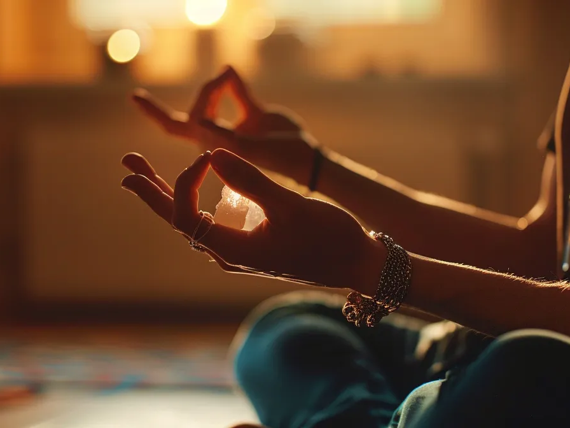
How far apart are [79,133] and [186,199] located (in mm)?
2363

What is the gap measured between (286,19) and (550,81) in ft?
3.01

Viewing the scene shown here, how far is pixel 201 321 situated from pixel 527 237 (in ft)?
5.84

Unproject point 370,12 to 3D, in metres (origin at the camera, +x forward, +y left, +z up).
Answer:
(2.72, -0.30, 0.70)

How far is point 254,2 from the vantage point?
2734 mm

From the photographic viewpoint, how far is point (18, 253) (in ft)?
9.06

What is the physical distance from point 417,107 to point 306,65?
1.34 ft

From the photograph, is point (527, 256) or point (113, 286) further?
point (113, 286)

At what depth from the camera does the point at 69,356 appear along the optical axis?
5.65 ft

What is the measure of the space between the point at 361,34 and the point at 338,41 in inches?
3.3

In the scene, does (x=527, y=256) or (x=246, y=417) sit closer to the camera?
(x=527, y=256)

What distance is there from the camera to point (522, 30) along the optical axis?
8.18 ft

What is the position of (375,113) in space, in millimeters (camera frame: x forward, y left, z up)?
(2591, -301, 334)

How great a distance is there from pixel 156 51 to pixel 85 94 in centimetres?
29

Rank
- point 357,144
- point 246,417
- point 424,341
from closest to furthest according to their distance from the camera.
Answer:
point 424,341 < point 246,417 < point 357,144

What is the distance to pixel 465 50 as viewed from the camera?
8.75 feet

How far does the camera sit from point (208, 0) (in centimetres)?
278

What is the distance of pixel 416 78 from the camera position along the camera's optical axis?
249 centimetres

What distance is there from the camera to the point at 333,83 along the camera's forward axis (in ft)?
8.27

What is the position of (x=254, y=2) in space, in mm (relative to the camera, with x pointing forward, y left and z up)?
(2734, 107, 737)

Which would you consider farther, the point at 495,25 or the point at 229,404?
the point at 495,25

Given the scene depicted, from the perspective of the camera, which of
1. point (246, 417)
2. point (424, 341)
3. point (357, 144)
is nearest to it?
point (424, 341)

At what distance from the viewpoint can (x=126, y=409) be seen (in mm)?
1196
